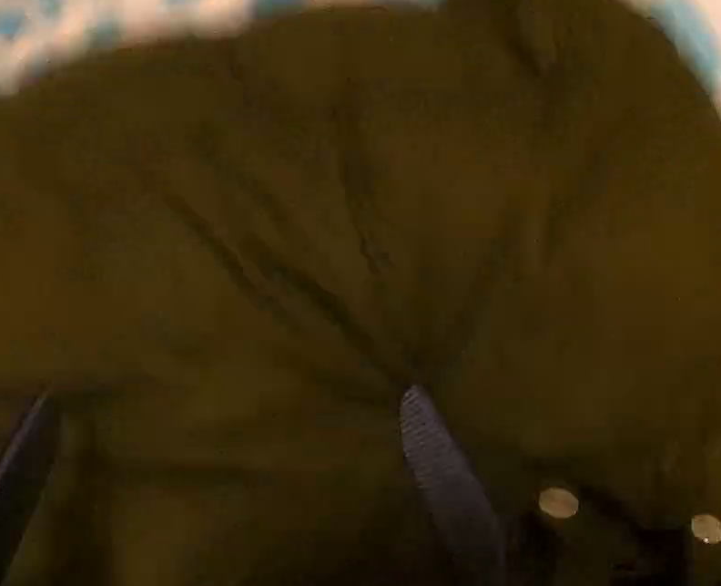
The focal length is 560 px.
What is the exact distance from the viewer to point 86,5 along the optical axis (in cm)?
55.1

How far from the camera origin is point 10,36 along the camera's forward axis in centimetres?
57.3

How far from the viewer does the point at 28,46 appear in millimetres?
562

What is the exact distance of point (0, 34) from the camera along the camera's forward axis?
56.8 cm
